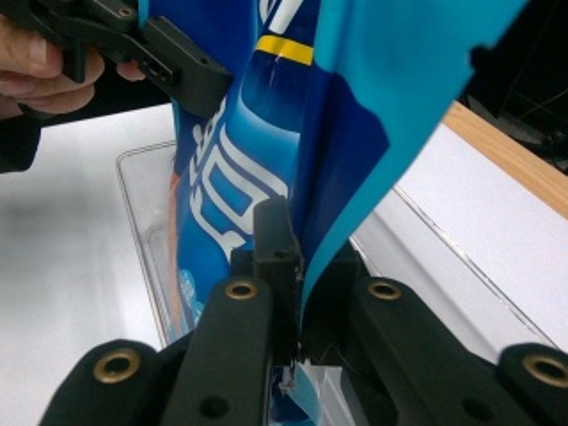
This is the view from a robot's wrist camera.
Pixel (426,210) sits 33.5 centimeters from the camera.
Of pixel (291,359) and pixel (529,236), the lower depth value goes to pixel (291,359).
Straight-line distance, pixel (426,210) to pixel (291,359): 28.0 centimeters.
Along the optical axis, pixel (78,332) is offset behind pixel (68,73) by 6.5 centimeters.
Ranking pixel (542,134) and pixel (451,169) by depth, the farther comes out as pixel (542,134).
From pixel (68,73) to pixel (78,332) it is 16.3 centimeters.
